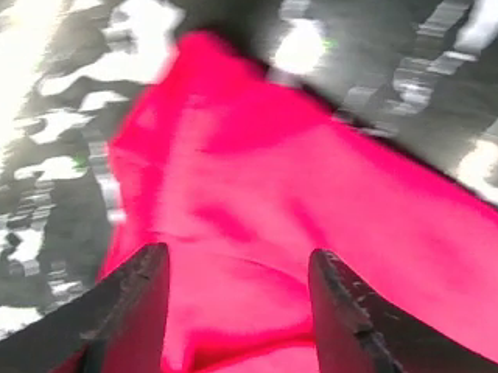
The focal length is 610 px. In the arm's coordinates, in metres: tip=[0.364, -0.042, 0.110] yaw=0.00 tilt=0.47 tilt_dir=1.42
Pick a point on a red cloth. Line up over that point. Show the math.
Red cloth: pixel (238, 173)
Spot straight below the gripper: (224, 145)
Error right in the image ≈ 0.005 m
Error up in the image ≈ -0.011 m
Image right, in the arm's axes = (cos(yaw), sin(yaw)) = (cos(0.00), sin(0.00)) = (1.000, 0.000)
Image up, in the arm's axes = (-sin(yaw), cos(yaw)) = (0.000, 1.000)
Move = error right × image right + error up × image up = 0.005 × (1.000, 0.000) + (-0.011) × (0.000, 1.000) = (0.005, -0.011) m
Goal = tip + move = (0.364, -0.042) + (0.005, -0.011) = (0.369, -0.053) m
Distance to move = √(0.005² + (-0.011)²) = 0.012 m
Lined up before moving (within 0.02 m)? 0.012 < 0.02, so yes
